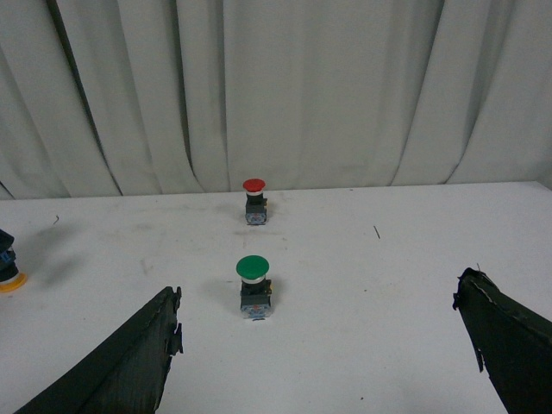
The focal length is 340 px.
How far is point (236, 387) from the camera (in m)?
0.354
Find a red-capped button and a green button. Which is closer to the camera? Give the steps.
Red-capped button: at (255, 185), depth: about 57.7 cm
Green button: at (252, 267), depth: about 39.4 cm
Depths: 39.4 < 57.7
Closer to the camera: green button
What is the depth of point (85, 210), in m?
0.673
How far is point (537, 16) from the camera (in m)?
0.528
